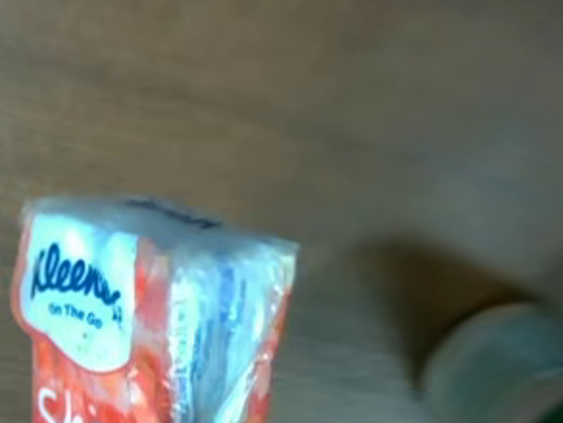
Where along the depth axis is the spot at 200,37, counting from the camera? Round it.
8 in.

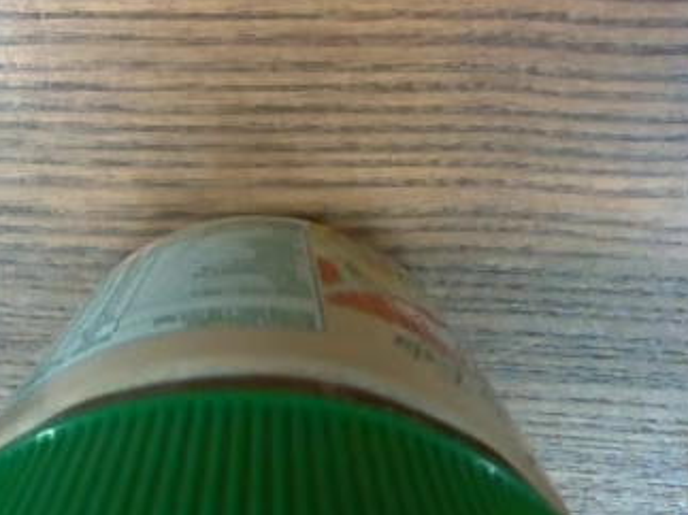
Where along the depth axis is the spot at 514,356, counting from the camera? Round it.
5 in.

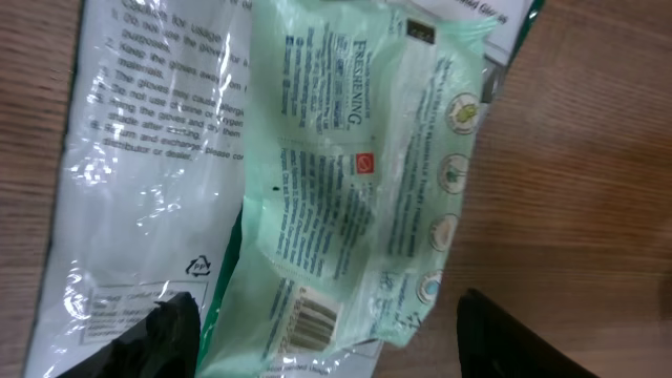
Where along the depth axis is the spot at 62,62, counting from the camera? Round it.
4 in.

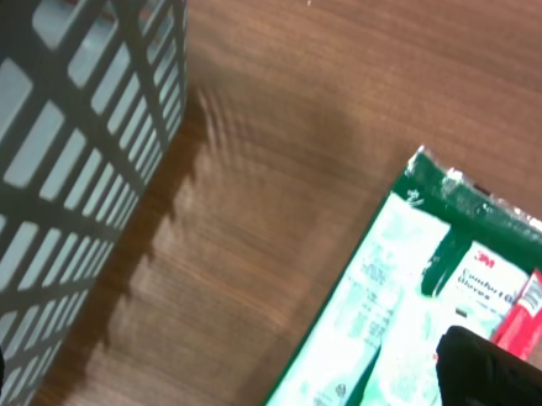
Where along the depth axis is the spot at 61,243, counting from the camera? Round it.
8 in.

